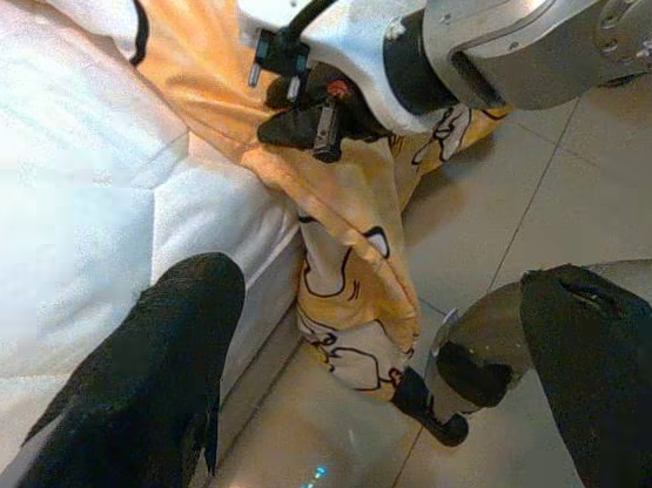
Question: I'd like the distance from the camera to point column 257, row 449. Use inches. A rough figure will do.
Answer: 30 in or so.

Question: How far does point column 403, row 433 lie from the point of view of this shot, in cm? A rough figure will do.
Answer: That's 80 cm.

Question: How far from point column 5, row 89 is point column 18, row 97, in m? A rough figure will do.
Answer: Approximately 0.01 m.

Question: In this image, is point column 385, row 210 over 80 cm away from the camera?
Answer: no

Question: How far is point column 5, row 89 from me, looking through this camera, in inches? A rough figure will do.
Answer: The depth is 11 in.

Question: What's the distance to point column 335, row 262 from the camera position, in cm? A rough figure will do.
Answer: The camera is 43 cm from point column 335, row 262.

